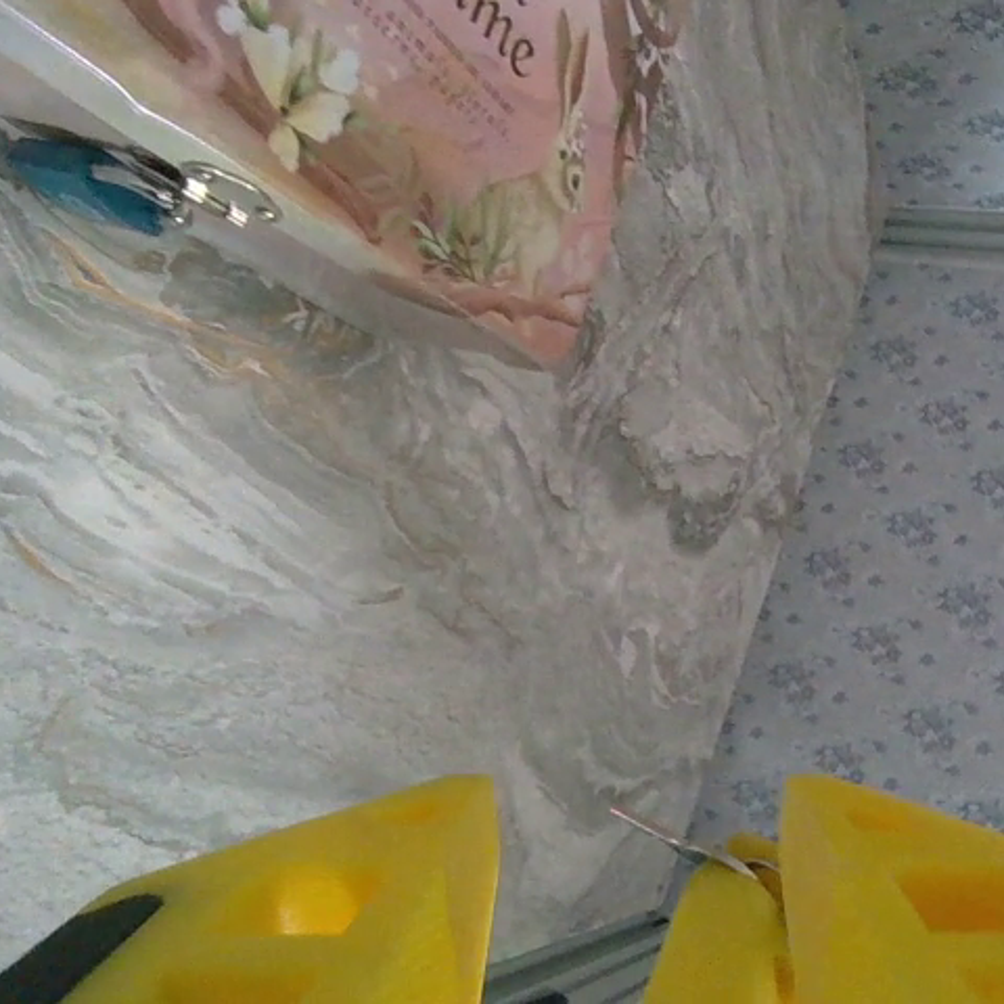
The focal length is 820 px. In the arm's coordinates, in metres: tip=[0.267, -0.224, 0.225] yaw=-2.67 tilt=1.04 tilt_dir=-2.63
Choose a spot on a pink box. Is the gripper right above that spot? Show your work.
Pink box: at (423, 126)
Spot straight below the gripper: left of the image
Error right in the image ~ 0.106 m
Error up in the image ~ 0.075 m
Image right, in the arm's axes = (cos(yaw), sin(yaw)) = (cos(-2.67), sin(-2.67)) = (-0.891, -0.454)
Image up, in the arm's axes = (-sin(yaw), cos(yaw)) = (0.454, -0.891)
Move = error right * image right + error up * image up = 0.106 * (-0.891, -0.454) + 0.075 * (0.454, -0.891) = (-0.060, -0.115) m
Goal = tip + move = (0.267, -0.224) + (-0.060, -0.115) = (0.207, -0.339) m
Length of the move = sqrt((-0.060)**2 + (-0.115)**2) = 0.130 m
Lined up (within 0.02 m)? 0.130 >= 0.02, so no
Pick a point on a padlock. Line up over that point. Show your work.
Padlock: at (72, 172)
Spot straight below the gripper: left of the image
Error right in the image ~ 0.045 m
Error up in the image ~ 0.066 m
Image right, in the arm's axes = (cos(yaw), sin(yaw)) = (cos(-2.67), sin(-2.67)) = (-0.891, -0.454)
Image up, in the arm's axes = (-sin(yaw), cos(yaw)) = (0.454, -0.891)
Move = error right * image right + error up * image up = 0.045 * (-0.891, -0.454) + 0.066 * (0.454, -0.891) = (-0.010, -0.079) m
Goal = tip + move = (0.267, -0.224) + (-0.010, -0.079) = (0.257, -0.303) m
Length of the move = sqrt((-0.010)**2 + (-0.079)**2) = 0.080 m
Lined up to begin with (within 0.02 m)? 0.080 >= 0.02, so no
